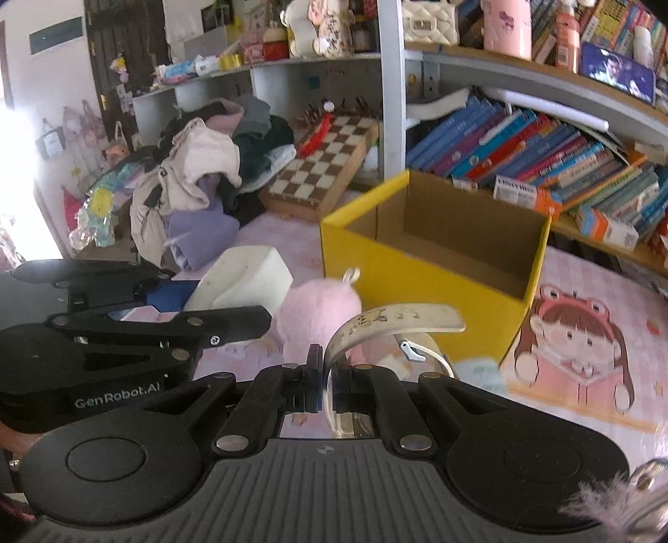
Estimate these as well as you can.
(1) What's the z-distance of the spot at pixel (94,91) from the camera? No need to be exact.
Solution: 157 cm
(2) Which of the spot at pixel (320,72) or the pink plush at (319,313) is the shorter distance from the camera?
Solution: the pink plush at (319,313)
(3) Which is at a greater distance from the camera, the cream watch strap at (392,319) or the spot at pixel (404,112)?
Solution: the spot at pixel (404,112)
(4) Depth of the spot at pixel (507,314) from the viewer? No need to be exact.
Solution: 24 cm
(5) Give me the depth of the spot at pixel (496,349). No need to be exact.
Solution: 27 cm
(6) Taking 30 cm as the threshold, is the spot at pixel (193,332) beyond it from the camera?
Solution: no
